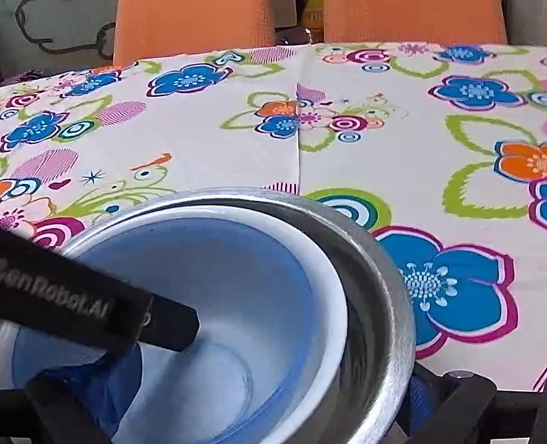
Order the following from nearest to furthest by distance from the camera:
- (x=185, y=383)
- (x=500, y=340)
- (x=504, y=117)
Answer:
(x=185, y=383) < (x=500, y=340) < (x=504, y=117)

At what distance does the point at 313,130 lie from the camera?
1.105 ft

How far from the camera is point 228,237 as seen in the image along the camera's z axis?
0.520 feet

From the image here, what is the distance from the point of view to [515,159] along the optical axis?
0.914 ft

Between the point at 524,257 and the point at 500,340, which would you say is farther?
the point at 524,257

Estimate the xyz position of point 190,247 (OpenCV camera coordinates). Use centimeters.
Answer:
(-2.9, 0.9, 16.5)

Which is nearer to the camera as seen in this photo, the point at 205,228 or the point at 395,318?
the point at 395,318

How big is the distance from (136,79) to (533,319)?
0.455m

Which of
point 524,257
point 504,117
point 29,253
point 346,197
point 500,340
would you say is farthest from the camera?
point 504,117

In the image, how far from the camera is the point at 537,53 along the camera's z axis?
452mm

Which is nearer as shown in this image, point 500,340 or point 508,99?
point 500,340

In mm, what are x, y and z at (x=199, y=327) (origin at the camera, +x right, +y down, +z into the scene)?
(-27, 38, 166)

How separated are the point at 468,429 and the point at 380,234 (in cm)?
17.0

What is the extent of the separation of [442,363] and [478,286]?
1.88 inches

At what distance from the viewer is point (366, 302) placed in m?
0.130

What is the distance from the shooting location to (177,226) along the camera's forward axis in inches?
6.45

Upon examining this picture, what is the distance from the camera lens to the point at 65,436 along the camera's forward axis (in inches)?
2.56

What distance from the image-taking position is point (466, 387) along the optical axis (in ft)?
0.283

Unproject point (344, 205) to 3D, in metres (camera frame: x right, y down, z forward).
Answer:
(0.039, -0.010, 0.260)

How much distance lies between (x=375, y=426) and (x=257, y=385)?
2.22 inches

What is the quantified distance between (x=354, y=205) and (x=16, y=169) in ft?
0.926

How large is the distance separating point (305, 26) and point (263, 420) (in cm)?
122.8

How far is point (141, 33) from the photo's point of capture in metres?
0.928
